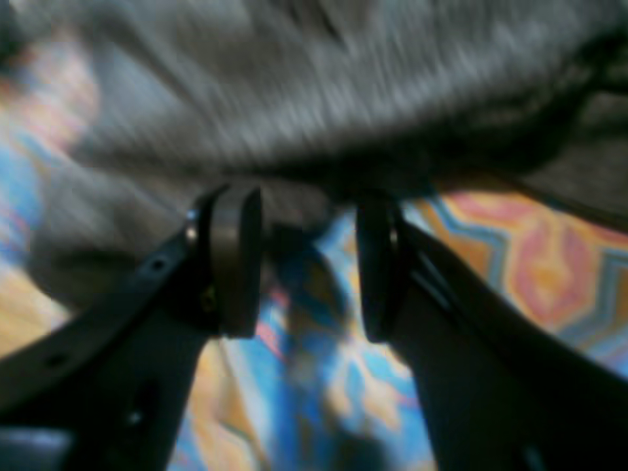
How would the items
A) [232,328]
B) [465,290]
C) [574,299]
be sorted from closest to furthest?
[465,290]
[232,328]
[574,299]

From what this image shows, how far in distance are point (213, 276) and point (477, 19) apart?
120mm

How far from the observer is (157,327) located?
0.071 meters

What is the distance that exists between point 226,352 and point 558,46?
0.165 meters

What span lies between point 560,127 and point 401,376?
0.107 m

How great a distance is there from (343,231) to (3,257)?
0.197 meters

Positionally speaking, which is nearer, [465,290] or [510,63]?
[465,290]

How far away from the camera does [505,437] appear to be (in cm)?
5.9

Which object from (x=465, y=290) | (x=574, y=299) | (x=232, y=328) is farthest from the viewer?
(x=574, y=299)

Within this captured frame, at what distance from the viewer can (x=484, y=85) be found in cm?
12.1

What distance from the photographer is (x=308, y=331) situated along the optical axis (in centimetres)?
14.3

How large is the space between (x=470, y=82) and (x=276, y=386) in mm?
131

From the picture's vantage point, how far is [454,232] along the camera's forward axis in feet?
0.451

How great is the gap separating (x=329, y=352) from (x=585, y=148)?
0.393 feet

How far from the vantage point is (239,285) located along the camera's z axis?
0.089 m

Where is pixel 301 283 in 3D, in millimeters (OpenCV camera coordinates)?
(-5, 20, 148)

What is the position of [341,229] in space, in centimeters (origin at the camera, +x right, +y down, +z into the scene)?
(1.1, -0.2, 13.8)

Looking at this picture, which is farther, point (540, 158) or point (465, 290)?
point (540, 158)

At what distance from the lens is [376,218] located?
3.79 inches

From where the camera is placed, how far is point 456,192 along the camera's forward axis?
14.1 cm

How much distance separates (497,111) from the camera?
12.6 cm

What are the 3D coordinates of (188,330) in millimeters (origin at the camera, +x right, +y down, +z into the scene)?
(-30, 23, 84)

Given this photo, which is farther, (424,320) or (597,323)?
(597,323)
